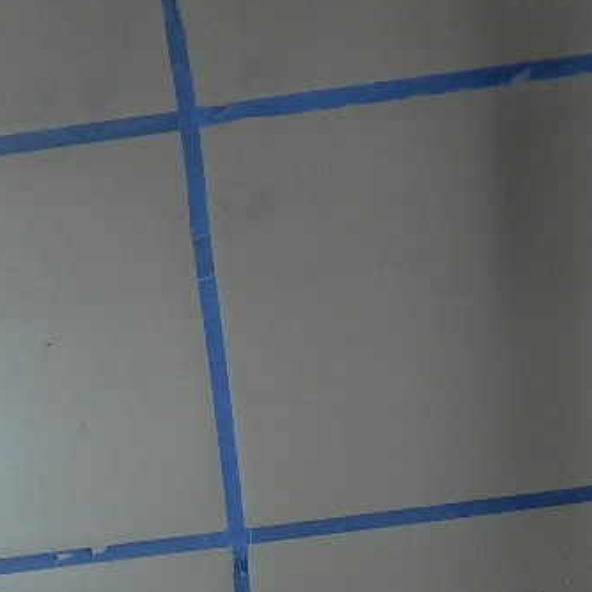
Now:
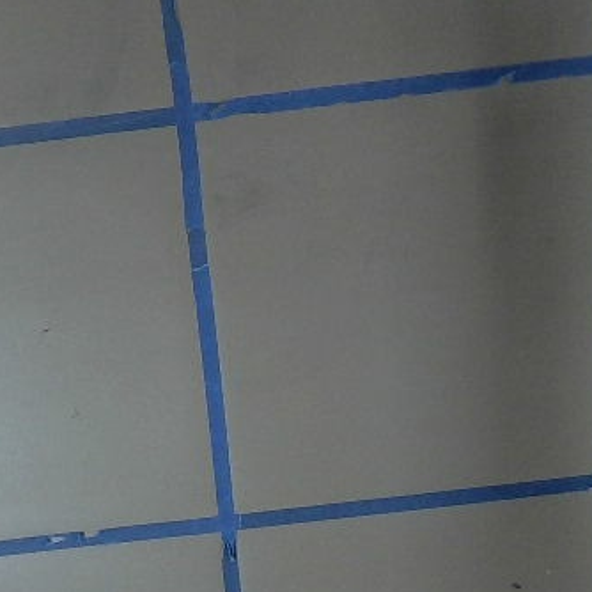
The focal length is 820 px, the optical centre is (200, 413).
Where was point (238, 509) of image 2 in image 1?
[249, 523]
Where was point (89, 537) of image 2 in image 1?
[96, 554]
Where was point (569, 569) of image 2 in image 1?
[589, 580]
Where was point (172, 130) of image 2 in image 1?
[176, 135]
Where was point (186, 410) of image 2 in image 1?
[194, 423]
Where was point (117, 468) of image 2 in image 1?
[124, 484]
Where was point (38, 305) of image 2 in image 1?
[40, 318]
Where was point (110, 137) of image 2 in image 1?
[112, 144]
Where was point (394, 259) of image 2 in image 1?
[407, 266]
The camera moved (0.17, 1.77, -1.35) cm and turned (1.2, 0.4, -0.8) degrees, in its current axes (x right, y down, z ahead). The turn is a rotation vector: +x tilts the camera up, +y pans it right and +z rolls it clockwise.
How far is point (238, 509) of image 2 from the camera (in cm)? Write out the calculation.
In image 1: (249, 523)
Lens distortion: small
Corrected for the turn = (249, 523) rotated by (-1.2, -0.4, 0.8) degrees = (242, 541)
Parallax in y = 541 - 509 = 32 px
Pixels from centre = 541 - 413 = 128 px
Depth = (focal length * move down - pixels from centre * move ahead) / parallax = (820 * 1.77 - 128 * (-1.35)) / 32 = (1451.4 - (-172.8)) / 32 = 1624.2 / 32 = 50.8 cm
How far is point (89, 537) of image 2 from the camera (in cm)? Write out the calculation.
In image 1: (96, 554)
Lens distortion: small
Corrected for the turn = (96, 554) rotated by (-1.2, -0.4, 0.8) degrees = (88, 570)
Parallax in y = 570 - 537 = 33 px
Pixels from centre = 570 - 413 = 157 px
Depth = (focal length * move down - pixels from centre * move ahead) / parallax = (820 * 1.77 - 157 * (-1.35)) / 33 = (1451.4 - (-211.95)) / 33 = 1663.35 / 33 = 50.4 cm
